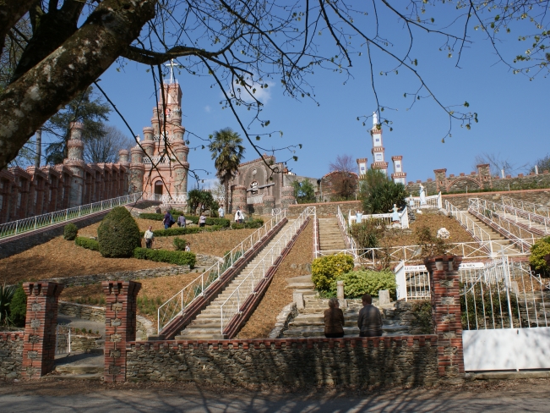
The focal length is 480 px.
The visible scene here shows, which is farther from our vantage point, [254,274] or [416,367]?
[254,274]

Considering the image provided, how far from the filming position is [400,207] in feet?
102

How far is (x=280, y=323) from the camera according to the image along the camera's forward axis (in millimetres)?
12665

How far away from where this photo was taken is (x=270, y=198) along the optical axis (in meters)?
47.5

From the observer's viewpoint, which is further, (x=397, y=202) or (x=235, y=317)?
(x=397, y=202)

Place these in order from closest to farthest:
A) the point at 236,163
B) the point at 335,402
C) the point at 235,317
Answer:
the point at 335,402, the point at 235,317, the point at 236,163

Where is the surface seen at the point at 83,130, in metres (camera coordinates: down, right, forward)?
(-6.88, -17.46, 43.99)

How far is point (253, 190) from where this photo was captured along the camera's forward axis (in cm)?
6098

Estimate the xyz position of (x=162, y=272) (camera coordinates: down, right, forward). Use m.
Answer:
(2.80, -4.75, 20.46)

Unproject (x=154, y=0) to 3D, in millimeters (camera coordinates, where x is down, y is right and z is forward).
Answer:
(-1469, -863, 3454)

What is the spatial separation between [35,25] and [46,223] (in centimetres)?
2738

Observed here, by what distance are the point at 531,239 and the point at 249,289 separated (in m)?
11.8

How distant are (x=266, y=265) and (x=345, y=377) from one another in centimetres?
1144

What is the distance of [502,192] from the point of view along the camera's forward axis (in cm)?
3614

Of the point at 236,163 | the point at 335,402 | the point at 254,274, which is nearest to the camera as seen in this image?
the point at 335,402

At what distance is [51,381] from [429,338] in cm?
764

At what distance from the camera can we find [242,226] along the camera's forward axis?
31.1 metres

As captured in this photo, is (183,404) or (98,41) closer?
(98,41)

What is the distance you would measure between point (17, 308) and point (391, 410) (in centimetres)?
1061

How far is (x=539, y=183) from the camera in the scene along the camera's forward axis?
44588mm

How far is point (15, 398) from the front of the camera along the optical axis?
874cm

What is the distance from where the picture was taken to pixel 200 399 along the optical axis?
27.6 feet

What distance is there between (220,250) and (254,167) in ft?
127
